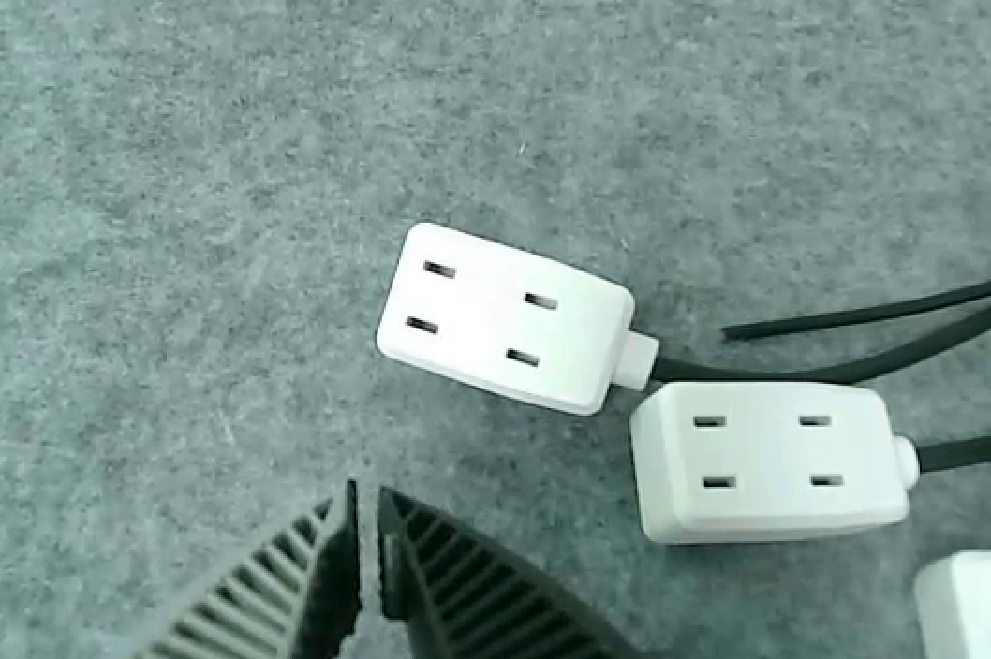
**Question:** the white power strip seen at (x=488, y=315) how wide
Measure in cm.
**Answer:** Approximately 2.9 centimetres.

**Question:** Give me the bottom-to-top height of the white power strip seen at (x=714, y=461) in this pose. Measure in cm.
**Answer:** It stands 2.4 centimetres high.

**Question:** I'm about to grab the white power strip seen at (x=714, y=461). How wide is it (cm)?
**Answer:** Approximately 3.1 centimetres.

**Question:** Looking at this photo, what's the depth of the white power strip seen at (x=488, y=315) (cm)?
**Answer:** About 17.2 centimetres.

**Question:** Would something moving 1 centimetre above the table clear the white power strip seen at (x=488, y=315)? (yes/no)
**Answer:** no

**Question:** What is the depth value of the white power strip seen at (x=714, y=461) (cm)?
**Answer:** 16.1 centimetres or so.

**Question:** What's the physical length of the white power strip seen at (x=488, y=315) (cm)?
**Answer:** Around 5.6 centimetres, longest side.

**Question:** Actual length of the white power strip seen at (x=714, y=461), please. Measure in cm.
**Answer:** around 5.8 centimetres

